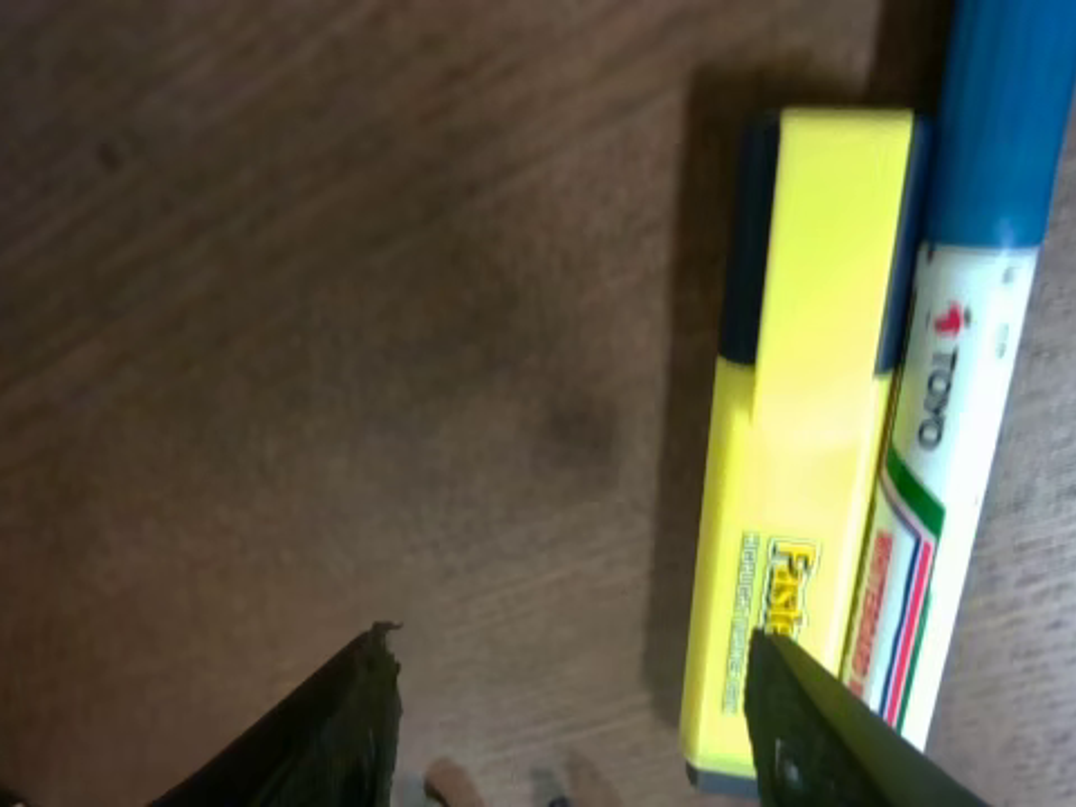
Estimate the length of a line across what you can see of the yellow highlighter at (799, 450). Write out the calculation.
Actual size ≈ 2.3 cm
Edge pixels: (712, 439), (876, 460)
Size in pixels = √((876 − 712)² + (460 − 439)²) = 165 px
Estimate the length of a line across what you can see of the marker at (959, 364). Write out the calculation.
Actual size ≈ 1.4 cm
Edge pixels: (905, 354), (1011, 375)
Size in pixels = √((1011 − 905)² + (375 − 354)²) = 108 px
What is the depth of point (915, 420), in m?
0.10
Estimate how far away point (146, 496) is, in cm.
14.6
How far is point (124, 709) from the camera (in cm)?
17.1
